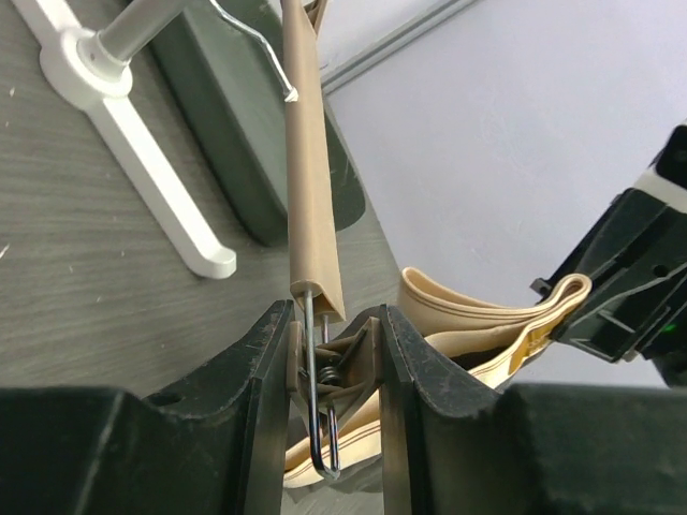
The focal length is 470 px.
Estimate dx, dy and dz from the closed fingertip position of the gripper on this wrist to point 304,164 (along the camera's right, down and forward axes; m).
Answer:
(-0.010, -0.053, 0.021)

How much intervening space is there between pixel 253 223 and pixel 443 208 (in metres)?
0.50

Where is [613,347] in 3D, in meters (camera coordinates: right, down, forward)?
(0.170, 0.056, 0.291)

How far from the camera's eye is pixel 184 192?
377 millimetres

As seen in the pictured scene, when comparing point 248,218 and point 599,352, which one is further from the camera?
point 248,218

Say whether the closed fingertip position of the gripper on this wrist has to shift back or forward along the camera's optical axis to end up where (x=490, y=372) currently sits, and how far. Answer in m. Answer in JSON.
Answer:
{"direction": "forward", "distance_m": 0.077}

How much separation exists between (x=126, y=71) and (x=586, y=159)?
0.71 metres

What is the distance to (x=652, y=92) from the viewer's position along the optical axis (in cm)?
73.9

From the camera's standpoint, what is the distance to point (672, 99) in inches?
28.67

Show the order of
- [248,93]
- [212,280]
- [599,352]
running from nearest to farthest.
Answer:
1. [599,352]
2. [212,280]
3. [248,93]

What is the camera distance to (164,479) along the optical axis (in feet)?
0.15

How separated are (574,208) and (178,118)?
650 millimetres

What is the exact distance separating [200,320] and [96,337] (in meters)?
0.09

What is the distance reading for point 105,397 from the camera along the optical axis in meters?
0.04

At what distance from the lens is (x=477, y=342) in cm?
23.8

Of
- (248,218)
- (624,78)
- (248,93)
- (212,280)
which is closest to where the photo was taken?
(212,280)

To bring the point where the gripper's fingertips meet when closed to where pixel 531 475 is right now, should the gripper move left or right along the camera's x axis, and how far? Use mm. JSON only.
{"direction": "right", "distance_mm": 17}

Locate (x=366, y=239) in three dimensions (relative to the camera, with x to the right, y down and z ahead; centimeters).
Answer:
(3.8, -2.9, 76.6)

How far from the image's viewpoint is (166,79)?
44.8cm

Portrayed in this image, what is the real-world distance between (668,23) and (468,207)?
41.4 cm

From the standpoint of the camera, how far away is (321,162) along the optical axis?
182mm

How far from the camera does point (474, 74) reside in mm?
842

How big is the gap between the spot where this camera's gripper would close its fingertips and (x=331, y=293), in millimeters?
7

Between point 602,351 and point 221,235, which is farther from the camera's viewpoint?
point 221,235

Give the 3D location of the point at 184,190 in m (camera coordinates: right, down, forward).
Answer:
(-0.130, -0.055, 0.377)

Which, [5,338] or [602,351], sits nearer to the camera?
[5,338]

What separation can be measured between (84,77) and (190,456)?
35.3 cm
